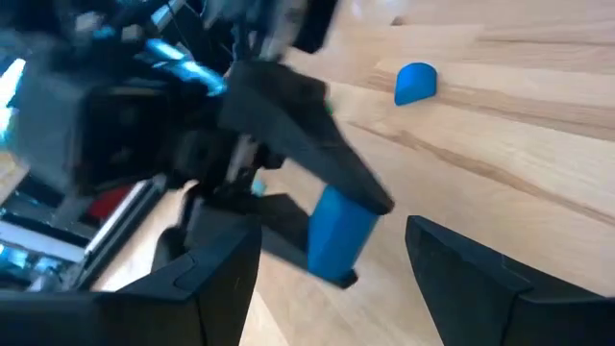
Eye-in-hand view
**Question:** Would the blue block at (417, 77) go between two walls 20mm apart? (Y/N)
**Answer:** N.

